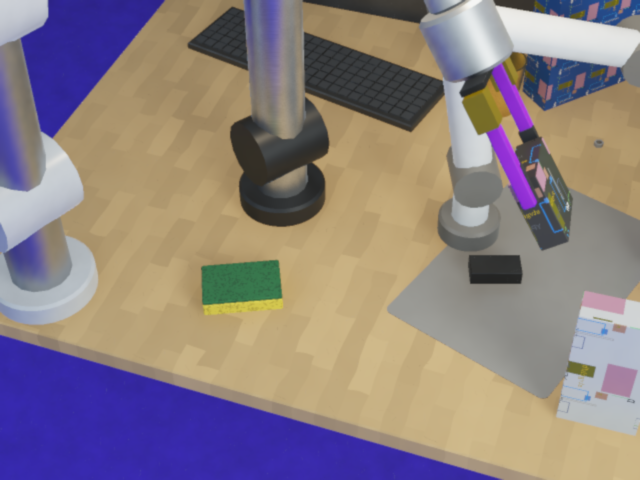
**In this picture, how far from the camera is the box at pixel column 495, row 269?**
Somewhere near 148 centimetres.

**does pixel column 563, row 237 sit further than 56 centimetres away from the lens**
yes

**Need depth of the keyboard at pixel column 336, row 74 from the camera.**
Approximately 180 centimetres.

